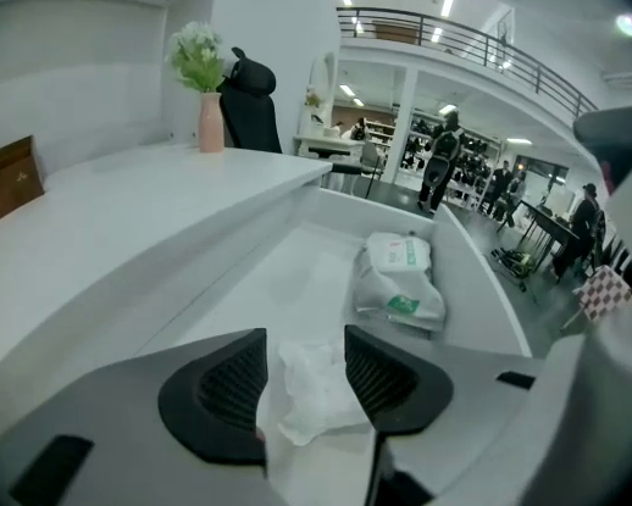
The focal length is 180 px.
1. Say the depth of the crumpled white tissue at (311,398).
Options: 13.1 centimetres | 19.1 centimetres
13.1 centimetres
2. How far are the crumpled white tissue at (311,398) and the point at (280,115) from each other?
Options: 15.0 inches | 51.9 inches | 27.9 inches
51.9 inches
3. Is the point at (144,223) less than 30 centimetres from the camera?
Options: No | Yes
Yes
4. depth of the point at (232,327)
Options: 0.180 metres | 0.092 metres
0.180 metres
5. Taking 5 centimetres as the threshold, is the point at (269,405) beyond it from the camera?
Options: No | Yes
Yes
